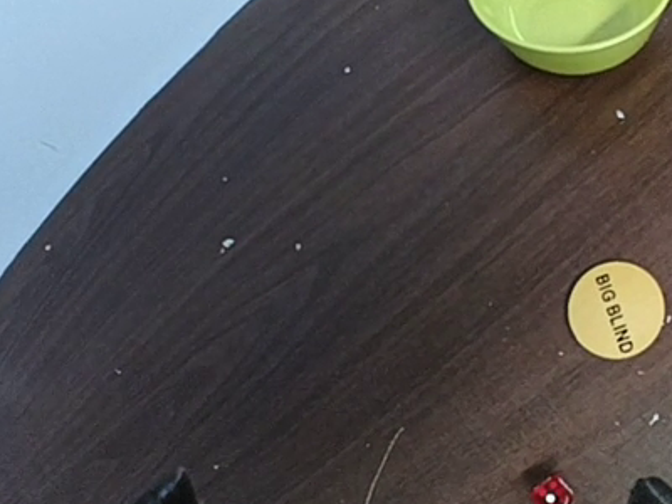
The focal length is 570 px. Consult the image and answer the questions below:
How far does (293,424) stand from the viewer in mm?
310

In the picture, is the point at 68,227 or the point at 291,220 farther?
the point at 68,227

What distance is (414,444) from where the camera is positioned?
0.276 metres

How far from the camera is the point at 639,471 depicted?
0.725ft

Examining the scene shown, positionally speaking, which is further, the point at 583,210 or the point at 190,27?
the point at 190,27

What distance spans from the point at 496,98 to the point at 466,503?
0.727 ft

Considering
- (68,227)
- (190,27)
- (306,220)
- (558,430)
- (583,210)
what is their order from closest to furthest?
1. (558,430)
2. (583,210)
3. (306,220)
4. (190,27)
5. (68,227)

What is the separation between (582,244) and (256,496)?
22.9 cm

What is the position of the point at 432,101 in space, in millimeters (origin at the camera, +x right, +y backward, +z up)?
(57, -327, 90)

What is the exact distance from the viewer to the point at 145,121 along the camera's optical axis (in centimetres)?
45.1

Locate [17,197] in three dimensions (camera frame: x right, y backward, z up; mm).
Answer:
(-291, -460, 45)

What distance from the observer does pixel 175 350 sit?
0.365 meters

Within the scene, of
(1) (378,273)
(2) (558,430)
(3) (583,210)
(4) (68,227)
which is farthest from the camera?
(4) (68,227)

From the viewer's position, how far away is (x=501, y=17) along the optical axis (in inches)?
11.46

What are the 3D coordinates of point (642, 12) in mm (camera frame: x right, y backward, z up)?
(165, -257, 131)

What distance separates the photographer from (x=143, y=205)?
1.376 ft

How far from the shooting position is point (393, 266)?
30.9 cm

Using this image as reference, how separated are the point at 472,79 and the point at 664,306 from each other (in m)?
0.171

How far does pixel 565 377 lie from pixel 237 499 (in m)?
0.200

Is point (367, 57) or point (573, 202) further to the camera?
point (367, 57)

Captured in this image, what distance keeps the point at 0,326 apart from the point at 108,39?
0.285 meters

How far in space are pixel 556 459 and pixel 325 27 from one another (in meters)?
0.319

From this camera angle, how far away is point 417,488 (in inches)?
10.55
